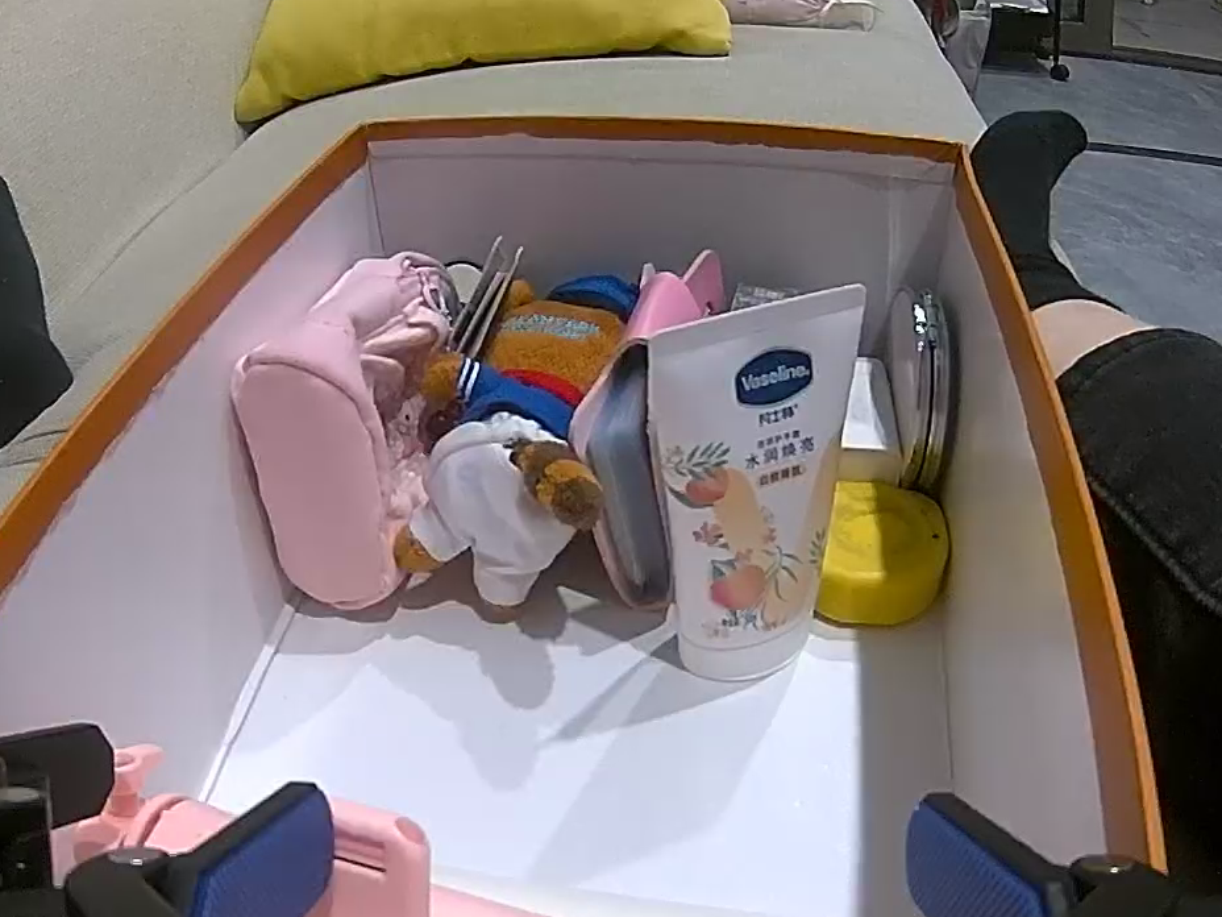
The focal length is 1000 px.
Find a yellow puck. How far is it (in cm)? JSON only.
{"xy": [885, 559], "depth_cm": 31.2}
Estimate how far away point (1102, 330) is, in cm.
32.4
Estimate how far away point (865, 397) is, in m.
0.352
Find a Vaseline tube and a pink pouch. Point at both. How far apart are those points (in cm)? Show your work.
Vaseline tube: pixel (745, 393), depth ≈ 25.4 cm
Pink pouch: pixel (328, 398), depth ≈ 27.7 cm
Offset in the image plane ≈ 11.7 cm
Depth offset = 27.7 - 25.4 = 2.3 cm
Distance = √(offset in the image plane² + depth offset²) = √(11.7² + 2.3²) = 11.9 cm
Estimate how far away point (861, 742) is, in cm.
28.5
